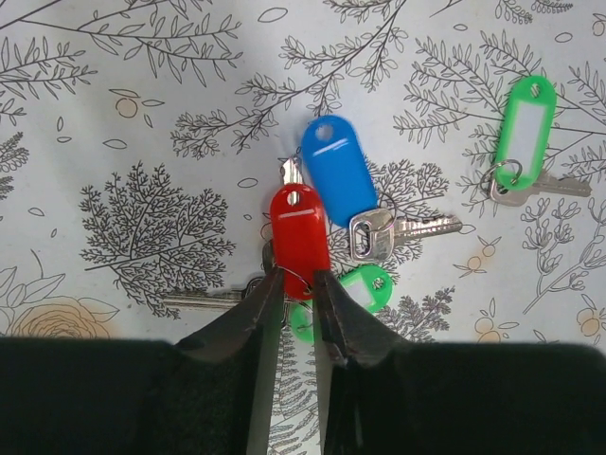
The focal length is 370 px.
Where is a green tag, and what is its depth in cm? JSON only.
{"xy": [531, 106], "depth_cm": 15.6}
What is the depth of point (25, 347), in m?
0.033
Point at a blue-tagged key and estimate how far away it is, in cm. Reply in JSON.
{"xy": [331, 152], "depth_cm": 14.3}
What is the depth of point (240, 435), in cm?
6.4
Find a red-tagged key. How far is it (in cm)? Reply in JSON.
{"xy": [297, 225], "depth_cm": 14.6}
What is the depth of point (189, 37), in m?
0.133
